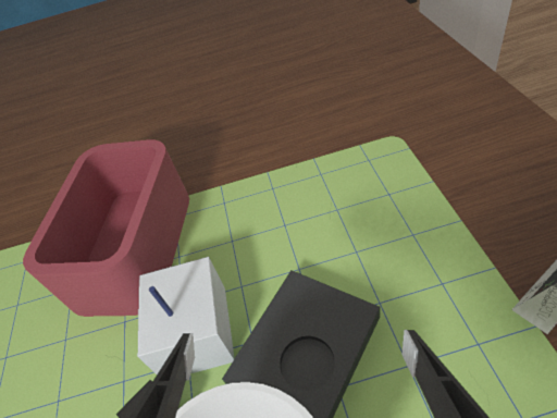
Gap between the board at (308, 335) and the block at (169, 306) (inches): 0.2
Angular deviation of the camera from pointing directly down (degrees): 42
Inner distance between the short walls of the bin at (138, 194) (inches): 4.9
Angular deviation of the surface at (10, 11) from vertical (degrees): 0
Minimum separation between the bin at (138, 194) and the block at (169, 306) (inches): 0.2
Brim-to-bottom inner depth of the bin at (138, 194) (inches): 2.2
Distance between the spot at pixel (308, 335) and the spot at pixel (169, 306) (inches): 3.7
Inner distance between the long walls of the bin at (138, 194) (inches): 2.7
